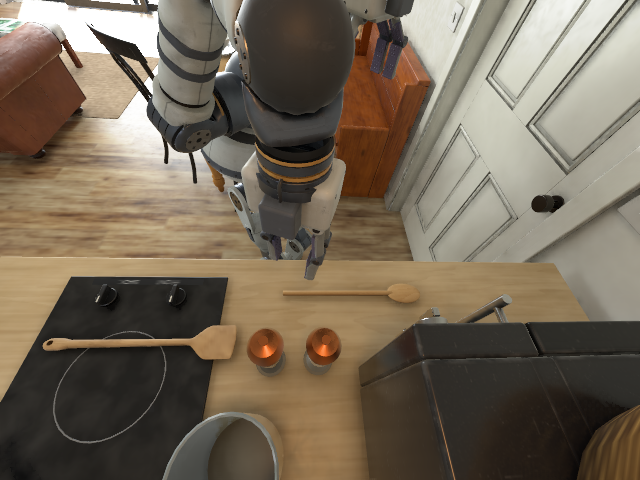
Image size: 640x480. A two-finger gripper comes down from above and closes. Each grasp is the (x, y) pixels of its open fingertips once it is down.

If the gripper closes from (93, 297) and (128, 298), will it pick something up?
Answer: Yes

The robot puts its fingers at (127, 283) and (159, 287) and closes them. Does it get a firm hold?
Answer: No

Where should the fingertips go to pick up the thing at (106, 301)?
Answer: [[92, 294], [129, 297]]

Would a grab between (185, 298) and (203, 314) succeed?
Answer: No

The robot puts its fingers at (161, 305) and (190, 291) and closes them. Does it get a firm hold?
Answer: Yes

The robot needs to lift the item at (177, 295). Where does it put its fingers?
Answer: [[168, 290], [185, 306]]

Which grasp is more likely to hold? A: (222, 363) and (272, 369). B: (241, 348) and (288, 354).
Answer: B

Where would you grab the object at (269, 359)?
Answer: [[239, 360], [290, 337]]

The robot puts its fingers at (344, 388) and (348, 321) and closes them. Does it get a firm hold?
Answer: No

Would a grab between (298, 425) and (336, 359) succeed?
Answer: No

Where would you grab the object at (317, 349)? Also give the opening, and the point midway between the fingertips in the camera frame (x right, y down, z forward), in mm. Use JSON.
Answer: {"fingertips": [[300, 334], [345, 360]], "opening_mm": 70, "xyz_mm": [4, 148, 356]}

